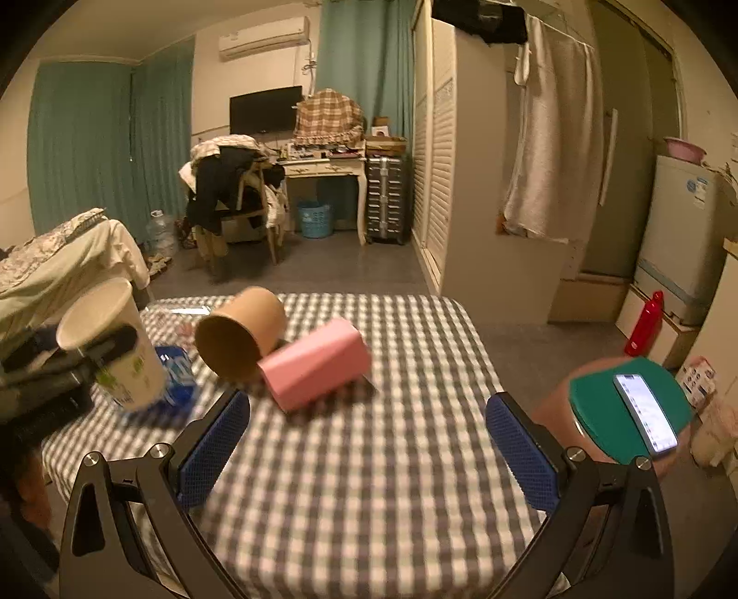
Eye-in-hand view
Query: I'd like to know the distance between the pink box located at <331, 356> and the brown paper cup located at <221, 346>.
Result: The distance is about 14.3 cm.
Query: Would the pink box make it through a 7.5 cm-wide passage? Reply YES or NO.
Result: YES
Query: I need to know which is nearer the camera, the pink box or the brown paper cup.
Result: The pink box, by the look of it.
